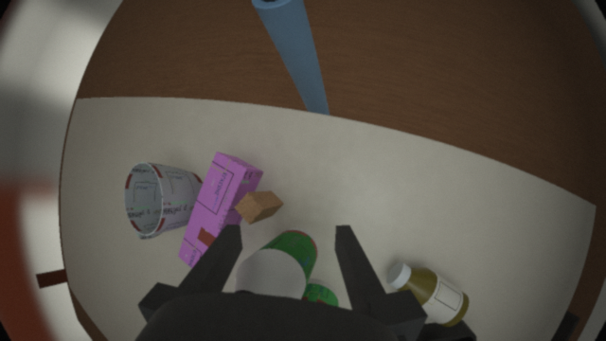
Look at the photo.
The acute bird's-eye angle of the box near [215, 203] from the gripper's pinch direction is 63 deg.
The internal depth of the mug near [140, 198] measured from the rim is 3.4 inches.
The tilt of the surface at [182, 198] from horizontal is 88 deg.
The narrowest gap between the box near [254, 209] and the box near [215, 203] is 0.6 inches.
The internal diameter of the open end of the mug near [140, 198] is 3.5 inches.
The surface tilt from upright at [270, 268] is 25 deg.
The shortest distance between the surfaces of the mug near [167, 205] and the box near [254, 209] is 3.3 inches.
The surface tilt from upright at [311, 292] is 0 deg.
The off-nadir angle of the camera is 12 deg.
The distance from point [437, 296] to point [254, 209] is 8.9 inches.
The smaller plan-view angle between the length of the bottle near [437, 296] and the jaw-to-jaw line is 35 deg.
